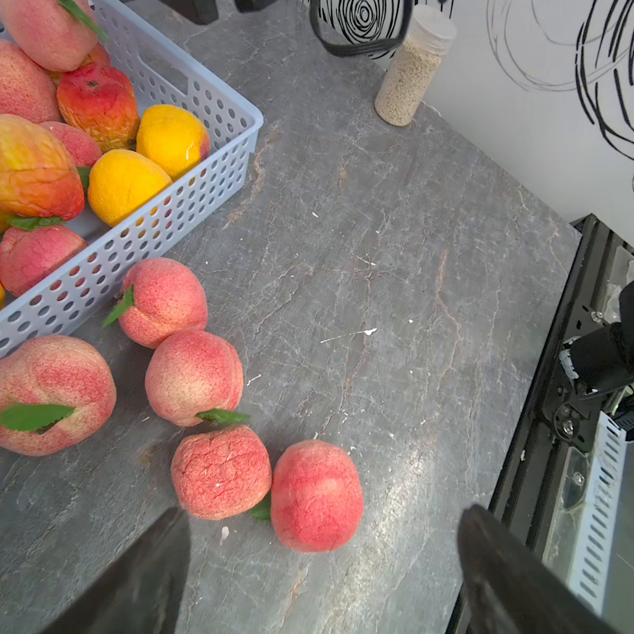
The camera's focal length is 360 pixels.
gripper has to go right for the basket at (253, 117)? Answer: No.
Guess how far the basket at (253, 117) is from the lens. Answer in centimeters. Answer in a sentence. Answer: That's 35cm.
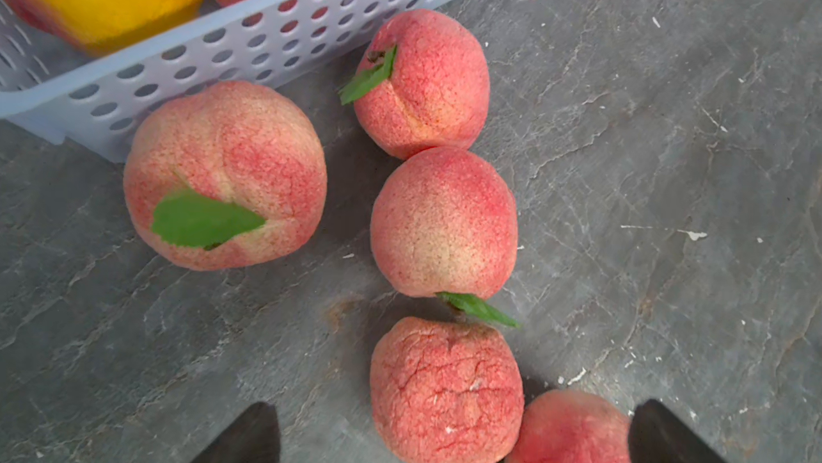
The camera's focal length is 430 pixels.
Guess how far the cracked pink peach is from the lens. Answer in centimeters. Answer in a sentence. Answer: That's 17cm.
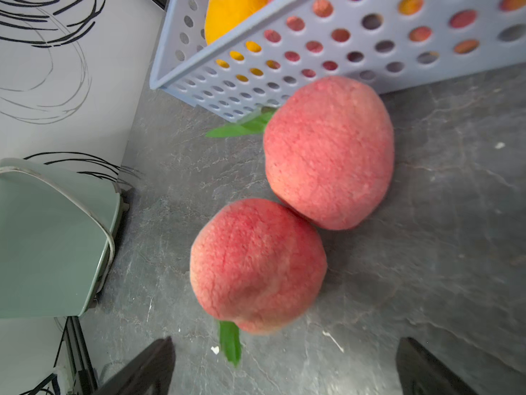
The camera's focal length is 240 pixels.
Guess how far the basket at (432, 62) is from the lens. Answer in centimeters. Answer in a sentence. Answer: That's 11cm.
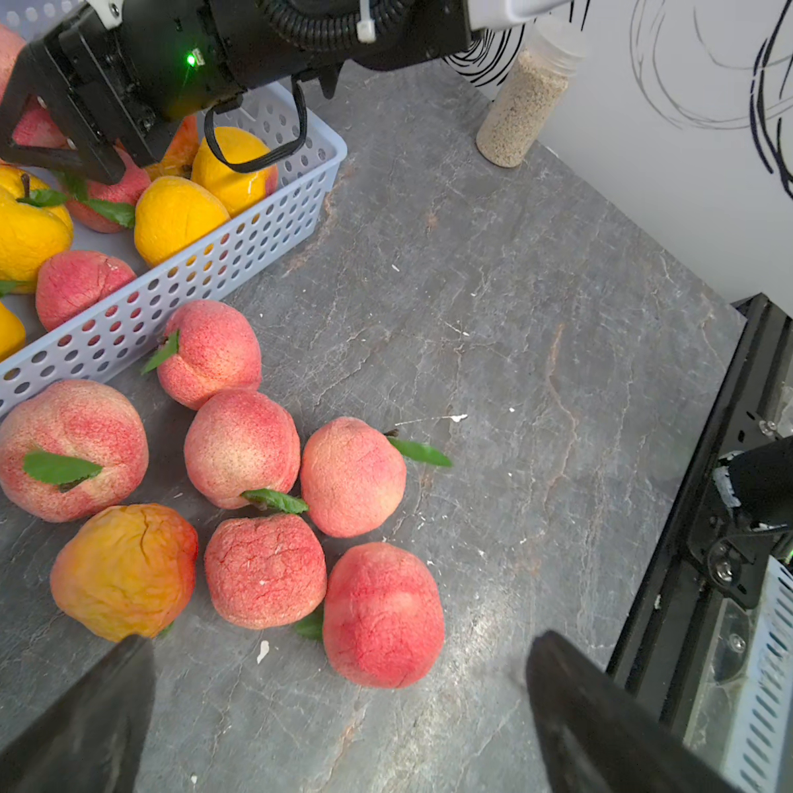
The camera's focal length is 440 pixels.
Guess how far the basket at (93, 336) is from the lens. Answer in centimeters. Answer in a sentence. Answer: That's 26cm.
